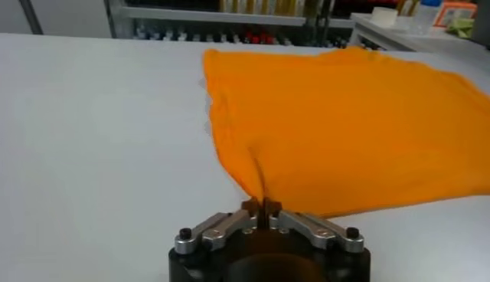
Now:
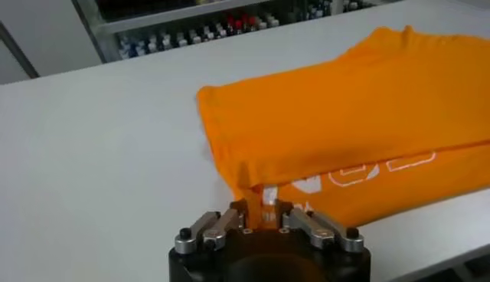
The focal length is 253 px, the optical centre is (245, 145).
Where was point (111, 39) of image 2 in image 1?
[128, 24]
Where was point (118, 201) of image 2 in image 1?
[85, 172]
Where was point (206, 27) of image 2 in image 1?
[223, 36]
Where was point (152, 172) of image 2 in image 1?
[132, 150]
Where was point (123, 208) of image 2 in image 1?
[89, 180]
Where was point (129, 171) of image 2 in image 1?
[107, 144]
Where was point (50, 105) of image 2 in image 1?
[44, 62]
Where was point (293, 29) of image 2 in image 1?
[309, 51]
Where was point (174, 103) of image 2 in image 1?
[174, 90]
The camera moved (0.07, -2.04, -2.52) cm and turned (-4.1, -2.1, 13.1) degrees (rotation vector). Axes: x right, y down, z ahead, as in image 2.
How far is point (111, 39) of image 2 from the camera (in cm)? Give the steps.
In image 1: (128, 24)
Lens distortion: small
Corrected for the turn = (128, 24) rotated by (4.1, 2.1, -13.1) degrees = (109, 33)
Shift in y = 33 − 39 = -6 px, too small to triangulate
Estimated depth ≈ 126.7 cm
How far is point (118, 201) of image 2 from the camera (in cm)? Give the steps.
In image 1: (85, 172)
Lens distortion: small
Corrected for the turn = (85, 172) rotated by (4.1, 2.1, -13.1) degrees = (107, 187)
Shift in y = 187 − 201 = -14 px
Pixels from centre = 187 − 145 = 42 px
Depth = (focal length × move down − pixels from centre × move ahead) / shift = (253 × (-2.04) − 42 × (-2.52)) / (-14) = (-516.12 − (-105.84)) / (-14) = -410.28 / (-14) = 29.3 cm
